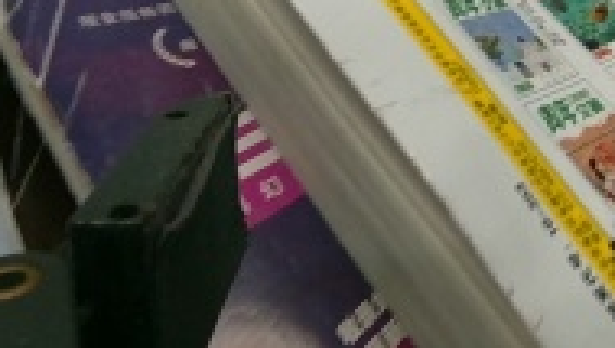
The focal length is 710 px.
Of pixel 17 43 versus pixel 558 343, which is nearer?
pixel 558 343

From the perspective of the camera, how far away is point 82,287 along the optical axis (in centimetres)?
7.3

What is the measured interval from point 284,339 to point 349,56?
2.40 inches

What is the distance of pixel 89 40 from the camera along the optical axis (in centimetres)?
17.1

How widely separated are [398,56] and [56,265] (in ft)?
0.347

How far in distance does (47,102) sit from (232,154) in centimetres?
7.7

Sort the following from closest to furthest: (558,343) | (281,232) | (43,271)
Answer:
(43,271)
(558,343)
(281,232)

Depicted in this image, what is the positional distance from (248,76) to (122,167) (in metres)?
0.091

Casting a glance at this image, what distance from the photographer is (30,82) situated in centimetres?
16.2

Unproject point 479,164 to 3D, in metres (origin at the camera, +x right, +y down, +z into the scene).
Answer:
(0.037, -0.002, 0.150)

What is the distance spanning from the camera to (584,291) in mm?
139

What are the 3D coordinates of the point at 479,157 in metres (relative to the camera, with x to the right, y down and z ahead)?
(0.037, -0.004, 0.151)

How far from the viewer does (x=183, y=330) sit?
0.081 metres

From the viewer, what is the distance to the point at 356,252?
0.508 ft

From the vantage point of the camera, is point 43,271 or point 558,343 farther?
point 558,343

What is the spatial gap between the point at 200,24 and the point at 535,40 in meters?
0.088

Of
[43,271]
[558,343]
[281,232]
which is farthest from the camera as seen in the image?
[281,232]

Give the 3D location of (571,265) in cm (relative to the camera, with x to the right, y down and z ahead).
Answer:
(5.3, 1.8, 14.1)

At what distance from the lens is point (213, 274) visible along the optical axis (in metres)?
0.091

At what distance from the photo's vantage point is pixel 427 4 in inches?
6.94

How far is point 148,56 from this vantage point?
0.571 feet

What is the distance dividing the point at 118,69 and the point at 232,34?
0.028m

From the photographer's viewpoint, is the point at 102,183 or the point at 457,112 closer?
the point at 102,183
